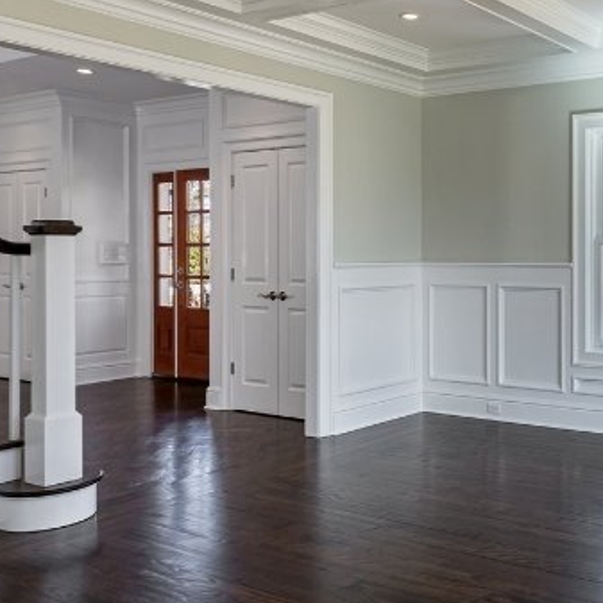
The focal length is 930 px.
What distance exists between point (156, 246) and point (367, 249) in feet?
10.9

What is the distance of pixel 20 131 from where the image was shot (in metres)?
8.97

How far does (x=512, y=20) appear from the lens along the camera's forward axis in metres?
5.41

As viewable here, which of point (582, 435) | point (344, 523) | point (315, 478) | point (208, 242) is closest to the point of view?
point (344, 523)

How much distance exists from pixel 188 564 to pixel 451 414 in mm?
3851

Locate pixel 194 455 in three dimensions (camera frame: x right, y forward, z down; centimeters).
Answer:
(-68, 586, 97)

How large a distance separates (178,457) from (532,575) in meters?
2.68

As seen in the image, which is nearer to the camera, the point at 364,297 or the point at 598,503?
the point at 598,503

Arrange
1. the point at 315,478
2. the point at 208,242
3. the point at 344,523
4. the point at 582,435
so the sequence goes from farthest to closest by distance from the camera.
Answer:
the point at 208,242, the point at 582,435, the point at 315,478, the point at 344,523

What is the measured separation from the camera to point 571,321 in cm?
666

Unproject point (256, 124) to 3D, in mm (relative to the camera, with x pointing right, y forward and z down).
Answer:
(-352, 7278, -1395)

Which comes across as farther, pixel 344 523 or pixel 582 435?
pixel 582 435

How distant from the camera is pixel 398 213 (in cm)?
715

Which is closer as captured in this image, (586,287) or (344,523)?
(344,523)

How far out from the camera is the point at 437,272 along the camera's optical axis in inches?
289

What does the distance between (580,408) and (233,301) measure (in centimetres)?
280

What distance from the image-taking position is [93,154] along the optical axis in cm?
903

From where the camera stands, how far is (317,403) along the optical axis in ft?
21.1

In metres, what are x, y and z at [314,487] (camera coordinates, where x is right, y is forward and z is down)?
(0.07, 5.08, 1.01)

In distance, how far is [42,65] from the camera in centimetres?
717

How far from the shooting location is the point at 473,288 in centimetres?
717

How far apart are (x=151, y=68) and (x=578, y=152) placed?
3.23 m

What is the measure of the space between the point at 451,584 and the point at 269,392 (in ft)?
12.5
